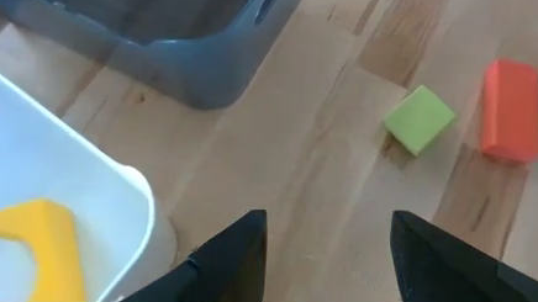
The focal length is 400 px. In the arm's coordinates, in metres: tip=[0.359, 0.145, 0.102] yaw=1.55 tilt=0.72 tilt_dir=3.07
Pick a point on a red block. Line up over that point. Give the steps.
Red block: pixel (509, 109)
Spot straight below the gripper: (309, 274)
Gap right in the picture: about 0.122 m
Gap up in the picture: about 0.097 m
Picture right, in the arm's axes = (cos(yaw), sin(yaw)) = (cos(1.55), sin(1.55)) = (0.021, 1.000)
Picture up, in the arm's axes = (-sin(yaw), cos(yaw)) = (-1.000, 0.021)
Move = gap right * picture right + gap up * picture up = 0.122 * (0.021, 1.000) + 0.097 * (-1.000, 0.021) = (-0.094, 0.124) m
Target = tip + move = (0.359, 0.145) + (-0.094, 0.124) = (0.265, 0.269) m
Length of the move = sqrt((-0.094)^2 + 0.124^2) = 0.156 m
Lined up before the move (within 0.02 m)? 0.156 >= 0.02, so no
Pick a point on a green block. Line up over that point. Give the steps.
Green block: pixel (417, 117)
Spot straight below the gripper: (309, 274)
Gap right in the picture: about 0.063 m
Gap up in the picture: about 0.087 m
Picture right, in the arm's axes = (cos(yaw), sin(yaw)) = (cos(1.55), sin(1.55)) = (0.021, 1.000)
Picture up, in the arm's axes = (-sin(yaw), cos(yaw)) = (-1.000, 0.021)
Move = gap right * picture right + gap up * picture up = 0.063 * (0.021, 1.000) + 0.087 * (-1.000, 0.021) = (-0.086, 0.065) m
Target = tip + move = (0.359, 0.145) + (-0.086, 0.065) = (0.273, 0.210) m
Length of the move = sqrt((-0.086)^2 + 0.065^2) = 0.108 m
Lined up before the move (within 0.02 m)? 0.108 >= 0.02, so no
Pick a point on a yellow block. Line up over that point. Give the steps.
Yellow block: pixel (37, 250)
Spot straight below the gripper: (309, 274)
Gap right in the picture: about -0.134 m
Gap up in the picture: about 0.007 m
Picture right, in the arm's axes = (cos(yaw), sin(yaw)) = (cos(1.55), sin(1.55)) = (0.021, 1.000)
Picture up, in the arm's axes = (-sin(yaw), cos(yaw)) = (-1.000, 0.021)
Move = gap right * picture right + gap up * picture up = -0.134 * (0.021, 1.000) + 0.007 * (-1.000, 0.021) = (-0.010, -0.134) m
Target = tip + move = (0.359, 0.145) + (-0.010, -0.134) = (0.349, 0.011) m
Length of the move = sqrt((-0.010)^2 + (-0.134)^2) = 0.134 m
Lined up before the move (within 0.02 m)? 0.134 >= 0.02, so no
